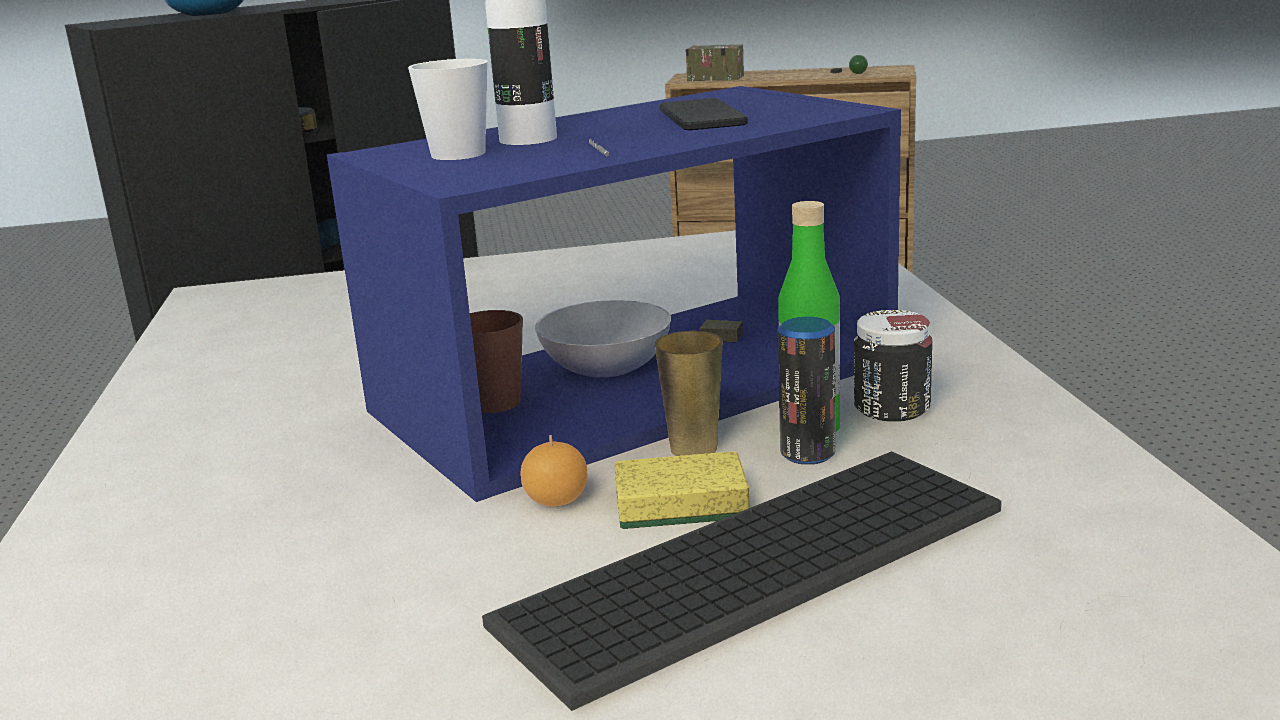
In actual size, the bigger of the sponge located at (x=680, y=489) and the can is the can.
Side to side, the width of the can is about 0.051 meters.
